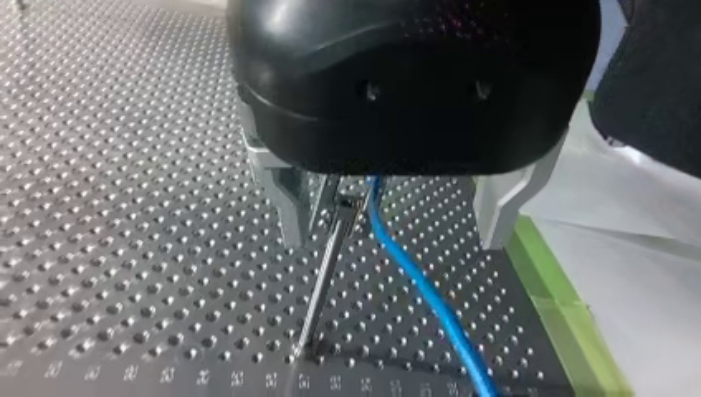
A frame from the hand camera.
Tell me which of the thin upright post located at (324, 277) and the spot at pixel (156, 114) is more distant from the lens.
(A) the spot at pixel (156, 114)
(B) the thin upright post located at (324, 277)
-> (A) the spot at pixel (156, 114)
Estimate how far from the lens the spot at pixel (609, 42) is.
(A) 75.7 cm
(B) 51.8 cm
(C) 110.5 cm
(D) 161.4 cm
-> (C) 110.5 cm
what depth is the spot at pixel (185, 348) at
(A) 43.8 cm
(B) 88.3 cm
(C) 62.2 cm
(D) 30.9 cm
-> (D) 30.9 cm
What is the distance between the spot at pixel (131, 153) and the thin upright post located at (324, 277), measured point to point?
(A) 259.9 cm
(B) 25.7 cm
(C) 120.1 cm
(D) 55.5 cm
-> (B) 25.7 cm
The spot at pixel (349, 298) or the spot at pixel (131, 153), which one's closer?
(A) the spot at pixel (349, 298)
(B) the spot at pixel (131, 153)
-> (A) the spot at pixel (349, 298)
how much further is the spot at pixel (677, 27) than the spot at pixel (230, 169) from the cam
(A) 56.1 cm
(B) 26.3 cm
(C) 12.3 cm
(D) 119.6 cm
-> (B) 26.3 cm
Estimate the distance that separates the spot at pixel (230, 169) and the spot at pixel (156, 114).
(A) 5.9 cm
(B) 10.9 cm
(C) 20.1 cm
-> (B) 10.9 cm
